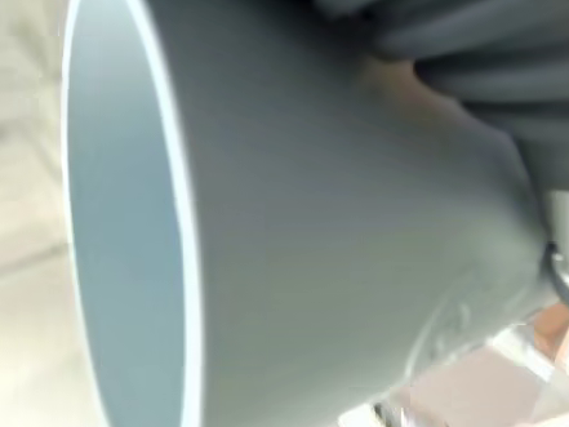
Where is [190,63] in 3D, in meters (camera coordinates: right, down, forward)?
(-0.013, -0.020, 0.054)

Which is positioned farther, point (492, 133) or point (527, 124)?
point (492, 133)

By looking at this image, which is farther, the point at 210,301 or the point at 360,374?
the point at 360,374

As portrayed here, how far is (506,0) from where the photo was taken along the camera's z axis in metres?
0.05

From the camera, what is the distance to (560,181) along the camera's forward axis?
0.07 meters

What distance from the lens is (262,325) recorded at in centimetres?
5.6

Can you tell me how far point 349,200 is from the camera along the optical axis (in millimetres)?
63

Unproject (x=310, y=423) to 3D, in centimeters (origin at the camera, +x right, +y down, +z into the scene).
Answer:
(0.4, 3.6, 7.1)

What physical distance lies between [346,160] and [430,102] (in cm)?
2.6

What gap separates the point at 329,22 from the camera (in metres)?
0.07

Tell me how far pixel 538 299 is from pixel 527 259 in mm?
14

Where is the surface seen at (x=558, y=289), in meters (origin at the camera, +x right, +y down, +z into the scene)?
(0.060, 0.017, 0.090)

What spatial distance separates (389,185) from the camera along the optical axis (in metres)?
0.07

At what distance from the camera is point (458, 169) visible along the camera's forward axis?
75 mm

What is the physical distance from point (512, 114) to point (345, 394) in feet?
0.17

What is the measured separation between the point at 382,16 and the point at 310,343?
0.05 m

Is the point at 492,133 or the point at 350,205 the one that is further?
the point at 492,133

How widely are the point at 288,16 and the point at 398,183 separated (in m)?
0.03

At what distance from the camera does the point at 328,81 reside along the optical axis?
0.219 feet

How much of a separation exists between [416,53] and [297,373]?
51mm

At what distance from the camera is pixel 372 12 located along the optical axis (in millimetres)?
61
